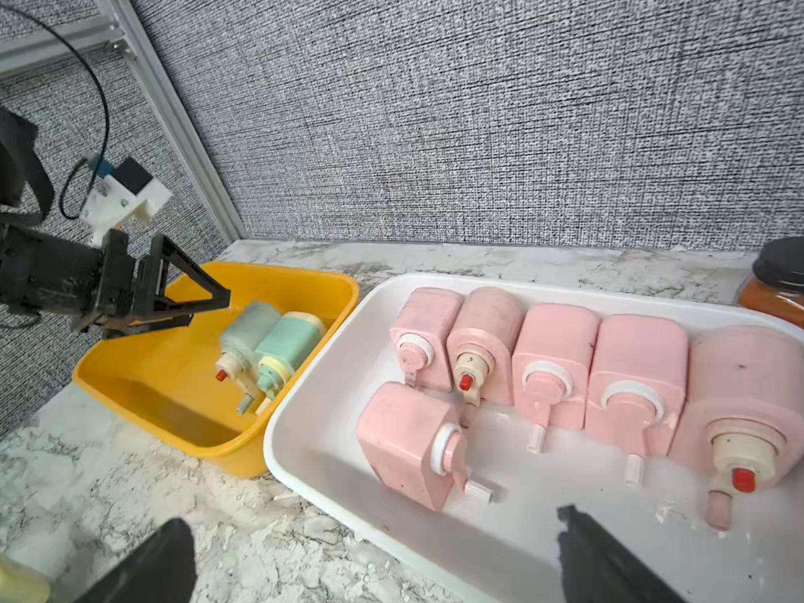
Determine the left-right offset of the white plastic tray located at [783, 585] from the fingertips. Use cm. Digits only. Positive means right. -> +23.3
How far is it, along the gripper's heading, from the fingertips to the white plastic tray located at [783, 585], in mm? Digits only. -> 71
